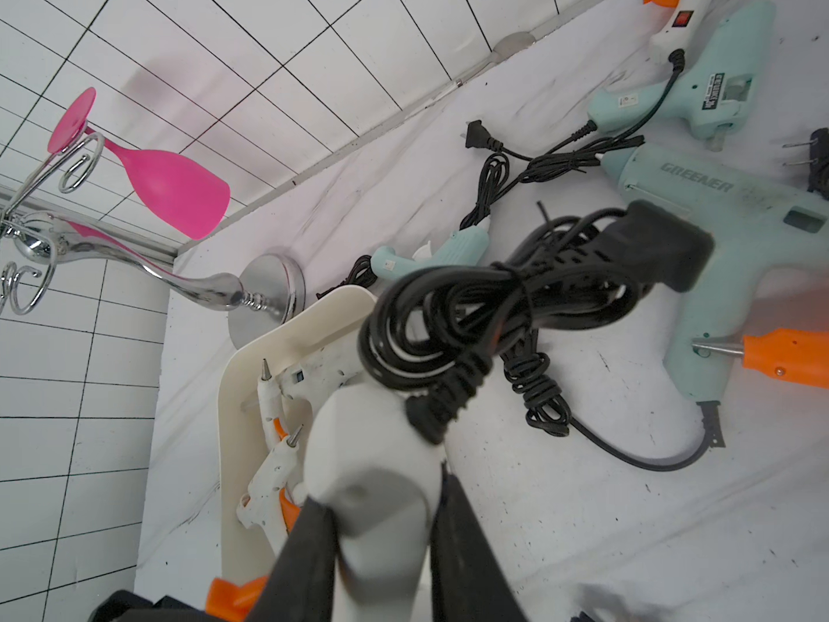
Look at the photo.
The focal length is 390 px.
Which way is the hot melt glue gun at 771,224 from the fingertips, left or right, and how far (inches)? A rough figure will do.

right by 10 in

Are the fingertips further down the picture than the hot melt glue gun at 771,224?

yes

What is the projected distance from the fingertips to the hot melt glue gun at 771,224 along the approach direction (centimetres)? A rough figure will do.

18 cm

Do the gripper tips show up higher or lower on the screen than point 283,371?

lower

